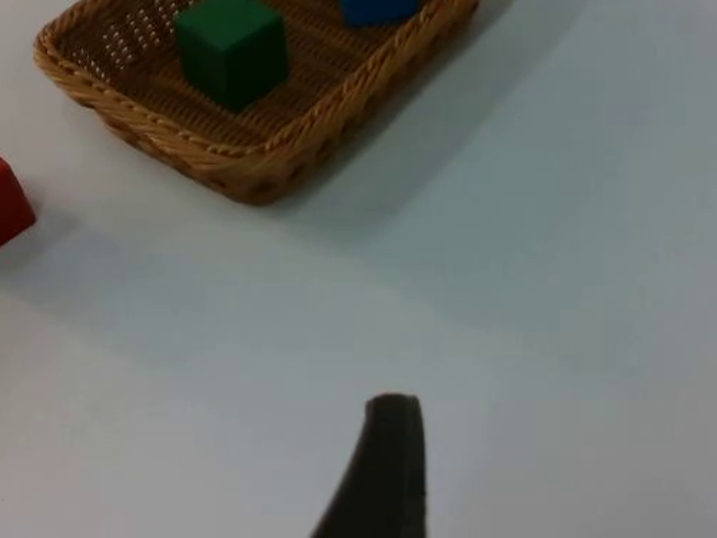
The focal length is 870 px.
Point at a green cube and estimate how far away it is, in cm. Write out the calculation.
Pixel: (231, 45)
Edges: (200, 0), (266, 93)
Size in the image = √((266 − 200)² + (93 − 0)²) = 114 px
True size ≈ 7.0 cm
Distance from the camera = focal length × true size / size in the image = 870 × 7.0 / 114 = 53.4 cm
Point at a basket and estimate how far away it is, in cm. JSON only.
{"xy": [254, 159], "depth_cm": 45.0}
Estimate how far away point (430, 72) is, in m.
0.587
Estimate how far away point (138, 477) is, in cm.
41.0
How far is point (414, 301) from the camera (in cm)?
46.8
